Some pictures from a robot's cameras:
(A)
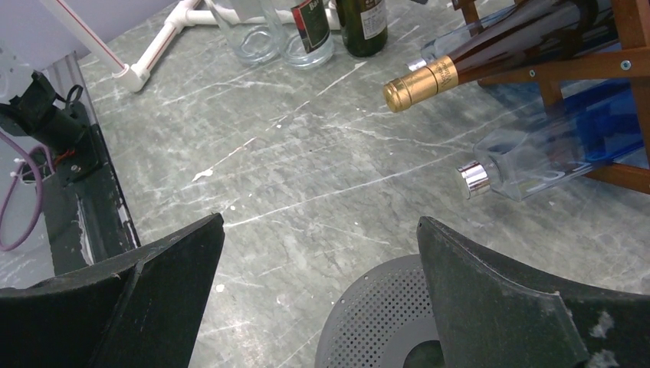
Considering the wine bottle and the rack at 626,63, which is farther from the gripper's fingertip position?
The wine bottle
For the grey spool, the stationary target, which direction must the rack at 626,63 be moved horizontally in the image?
Left
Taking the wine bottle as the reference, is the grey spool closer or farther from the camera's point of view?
Closer
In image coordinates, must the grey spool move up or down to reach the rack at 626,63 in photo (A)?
Up
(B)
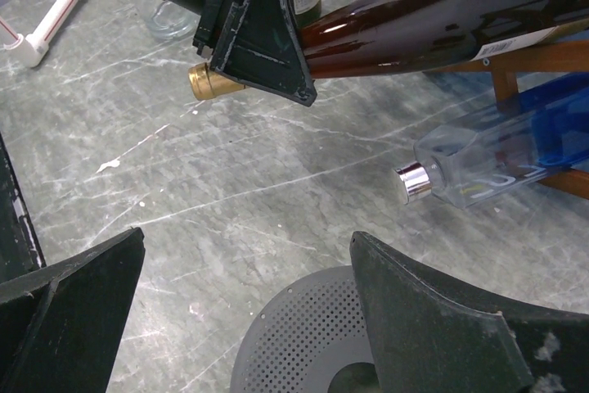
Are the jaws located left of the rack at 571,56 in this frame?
Yes
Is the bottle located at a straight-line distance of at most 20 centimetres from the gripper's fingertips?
No
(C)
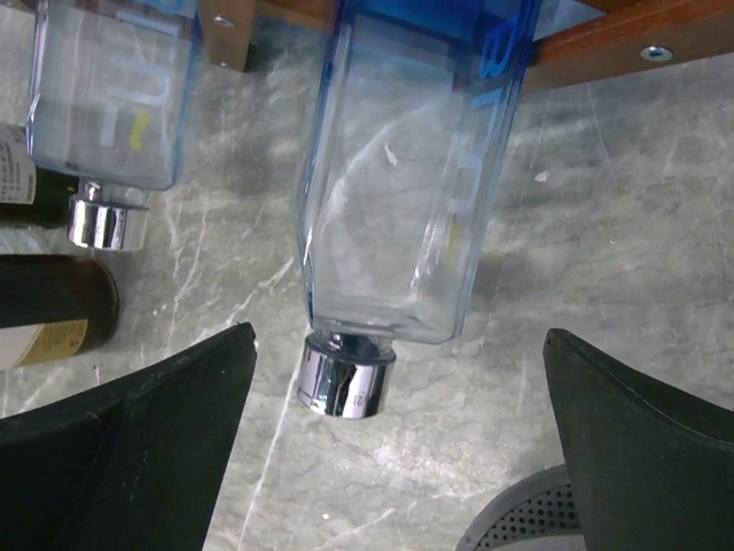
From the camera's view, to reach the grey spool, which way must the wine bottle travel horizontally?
Right
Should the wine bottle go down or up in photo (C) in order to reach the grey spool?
Down
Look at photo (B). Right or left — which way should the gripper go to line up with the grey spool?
Right
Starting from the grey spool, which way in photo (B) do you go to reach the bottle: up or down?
Up
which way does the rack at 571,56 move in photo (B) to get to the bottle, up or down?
Down
